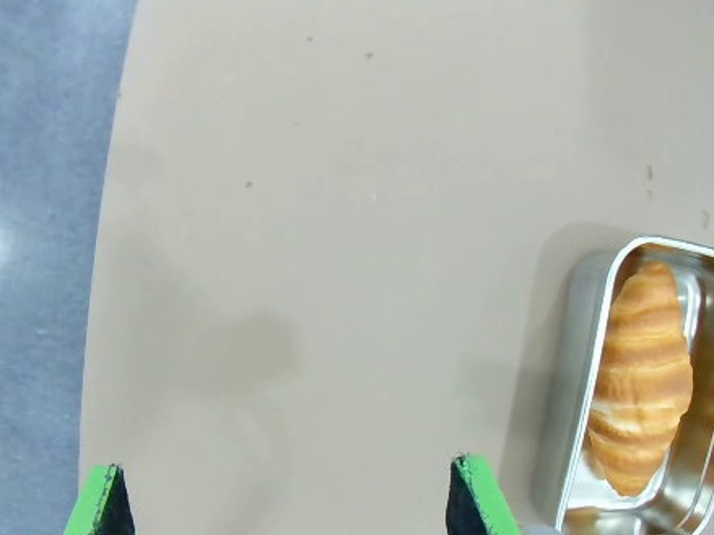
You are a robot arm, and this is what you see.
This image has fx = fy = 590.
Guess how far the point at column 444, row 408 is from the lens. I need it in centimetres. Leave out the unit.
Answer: 32.9
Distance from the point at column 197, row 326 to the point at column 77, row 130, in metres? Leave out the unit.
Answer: 0.931
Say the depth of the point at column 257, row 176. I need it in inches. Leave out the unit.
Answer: 11.9
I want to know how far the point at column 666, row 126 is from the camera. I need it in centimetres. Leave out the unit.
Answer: 34.5
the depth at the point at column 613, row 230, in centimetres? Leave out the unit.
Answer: 34.2
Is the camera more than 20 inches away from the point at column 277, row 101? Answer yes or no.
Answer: no
